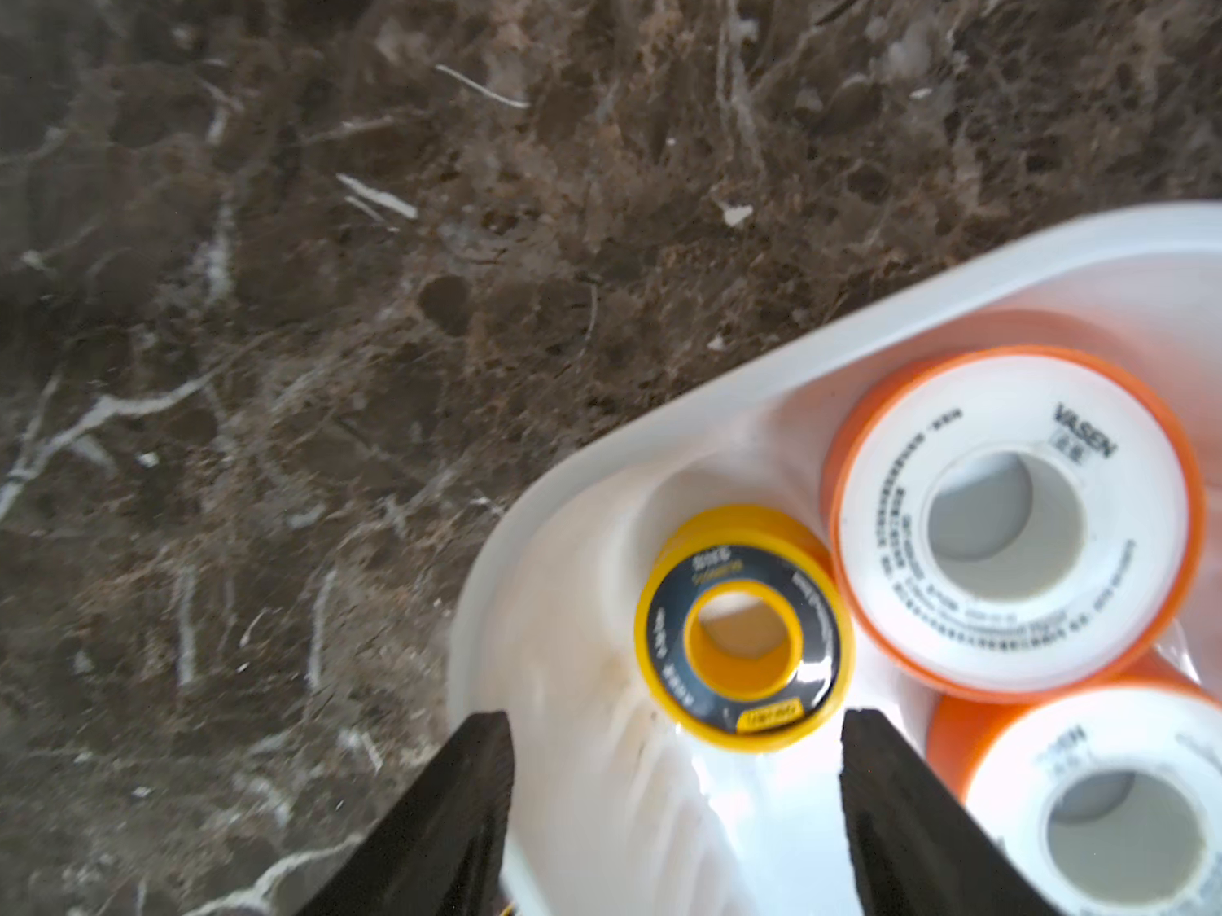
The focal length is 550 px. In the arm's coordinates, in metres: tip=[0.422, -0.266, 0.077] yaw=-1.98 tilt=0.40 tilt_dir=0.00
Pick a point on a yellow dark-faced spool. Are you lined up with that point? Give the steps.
Yellow dark-faced spool: at (751, 703)
Going straight down, the gripper lands at: (700, 627)
Error right in the picture ≈ 0.012 m
Error up in the picture ≈ -0.019 m
Picture right, in the arm's axes = (cos(yaw), sin(yaw)) = (cos(-1.98), sin(-1.98)) = (-0.398, -0.917)
Picture up, in the arm's axes = (-sin(yaw), cos(yaw)) = (0.917, -0.398)
Move = error right * picture right + error up * picture up = 0.012 * (-0.398, -0.917) + (-0.019) * (0.917, -0.398) = (-0.022, -0.003) m
Target = tip + move = (0.422, -0.266) + (-0.022, -0.003) = (0.400, -0.269) m
Distance to move = sqrt((-0.022)^2 + (-0.003)^2) = 0.022 m
Lined up (within 0.02 m)? 0.022 >= 0.02, so no
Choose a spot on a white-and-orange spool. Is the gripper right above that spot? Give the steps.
White-and-orange spool: at (1022, 442)
Going straight down, the gripper lands at: (700, 627)
Error right in the picture ≈ 0.068 m
Error up in the picture ≈ 0.045 m
Picture right, in the arm's axes = (cos(yaw), sin(yaw)) = (cos(-1.98), sin(-1.98)) = (-0.398, -0.917)
Picture up, in the arm's axes = (-sin(yaw), cos(yaw)) = (0.917, -0.398)
Move = error right * picture right + error up * picture up = 0.068 * (-0.398, -0.917) + 0.045 * (0.917, -0.398) = (0.014, -0.080) m
Target = tip + move = (0.422, -0.266) + (0.014, -0.080) = (0.436, -0.346) m
Distance to move = sqrt(0.014^2 + (-0.080)^2) = 0.081 m
Lined up (within 0.02 m)? 0.081 >= 0.02, so no
